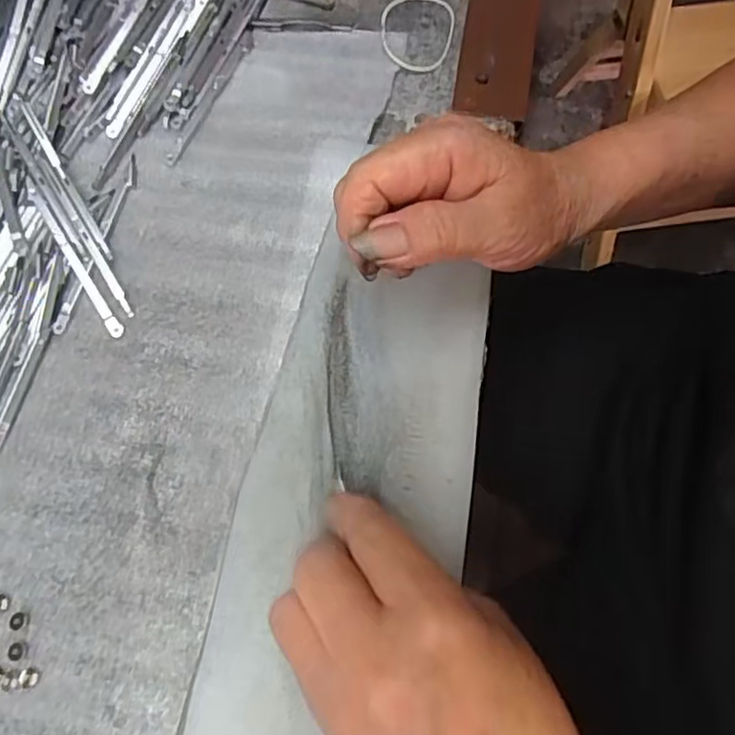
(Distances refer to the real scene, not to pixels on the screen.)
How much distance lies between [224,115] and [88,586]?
0.747ft

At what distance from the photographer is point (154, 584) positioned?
0.885 ft

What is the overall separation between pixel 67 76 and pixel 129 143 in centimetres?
4.3

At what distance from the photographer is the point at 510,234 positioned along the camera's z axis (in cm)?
23.9

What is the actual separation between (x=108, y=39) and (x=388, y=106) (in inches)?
5.75

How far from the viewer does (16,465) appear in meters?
0.284

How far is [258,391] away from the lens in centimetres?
28.6

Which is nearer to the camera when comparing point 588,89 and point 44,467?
point 44,467

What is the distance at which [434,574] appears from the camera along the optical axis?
208 millimetres

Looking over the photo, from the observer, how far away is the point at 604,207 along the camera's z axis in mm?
272

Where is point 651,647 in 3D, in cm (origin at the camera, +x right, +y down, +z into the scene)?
(11.6, 11.4, 28.4)

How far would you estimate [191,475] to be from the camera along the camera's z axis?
0.933 feet

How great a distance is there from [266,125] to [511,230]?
0.154 m

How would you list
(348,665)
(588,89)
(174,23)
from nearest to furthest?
(348,665), (174,23), (588,89)

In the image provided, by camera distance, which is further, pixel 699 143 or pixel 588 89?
pixel 588 89

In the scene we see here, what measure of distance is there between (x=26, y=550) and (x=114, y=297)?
11.1 cm

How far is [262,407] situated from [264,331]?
0.034 metres

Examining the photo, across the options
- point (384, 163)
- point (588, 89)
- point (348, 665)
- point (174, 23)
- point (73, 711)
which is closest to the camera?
point (348, 665)

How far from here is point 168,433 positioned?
11.34 inches

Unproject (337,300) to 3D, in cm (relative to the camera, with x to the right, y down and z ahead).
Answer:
(-1.4, -3.1, 29.9)

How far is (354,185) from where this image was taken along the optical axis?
0.236 meters

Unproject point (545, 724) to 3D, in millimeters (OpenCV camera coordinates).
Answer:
(52, 104, 206)
